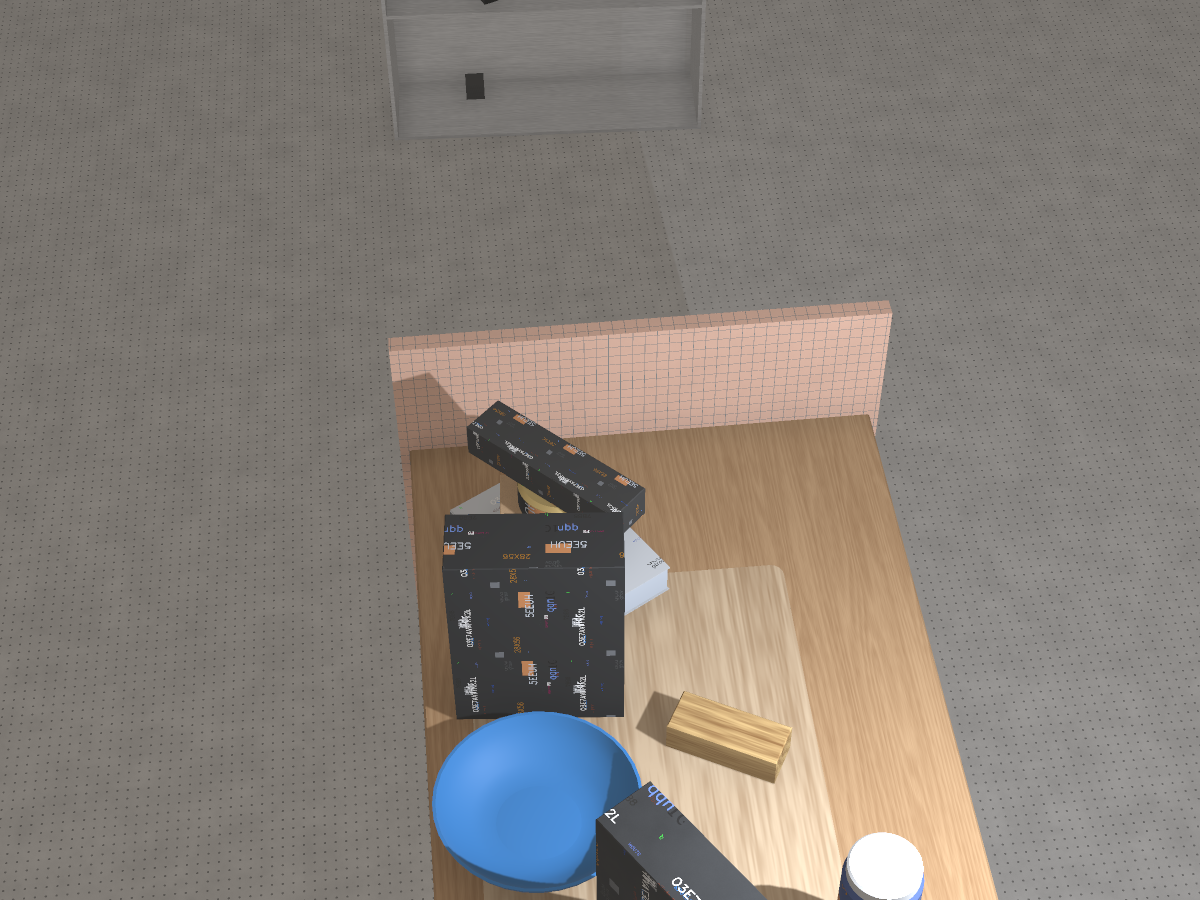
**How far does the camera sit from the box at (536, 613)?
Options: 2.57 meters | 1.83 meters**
1.83 meters

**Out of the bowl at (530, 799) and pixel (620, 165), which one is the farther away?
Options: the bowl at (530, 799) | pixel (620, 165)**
pixel (620, 165)

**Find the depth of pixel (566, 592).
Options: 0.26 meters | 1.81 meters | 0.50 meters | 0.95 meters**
1.81 meters

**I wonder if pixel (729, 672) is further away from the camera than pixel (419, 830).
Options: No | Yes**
No

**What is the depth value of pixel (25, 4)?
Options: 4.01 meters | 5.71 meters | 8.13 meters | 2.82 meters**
4.01 meters

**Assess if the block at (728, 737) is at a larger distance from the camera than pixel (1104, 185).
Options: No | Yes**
No

